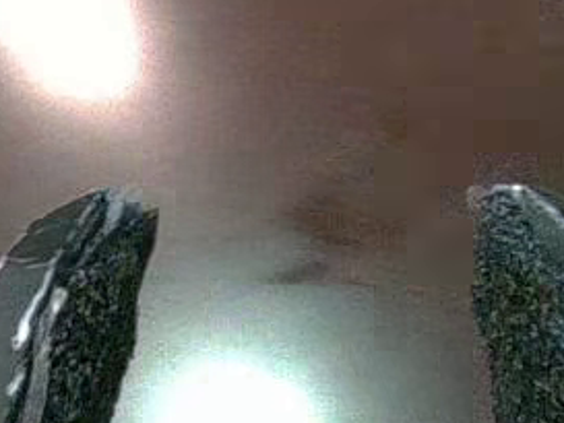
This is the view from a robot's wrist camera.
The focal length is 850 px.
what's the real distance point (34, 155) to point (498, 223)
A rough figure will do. 10in
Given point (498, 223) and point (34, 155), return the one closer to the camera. point (498, 223)
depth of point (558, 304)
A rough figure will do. 3in
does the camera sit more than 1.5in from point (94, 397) yep
